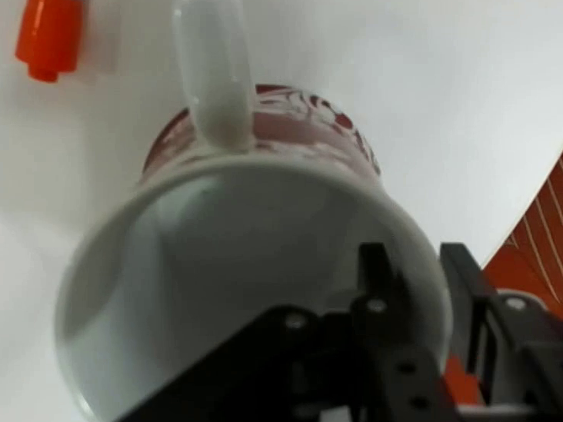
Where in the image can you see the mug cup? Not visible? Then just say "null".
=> (x=236, y=247)
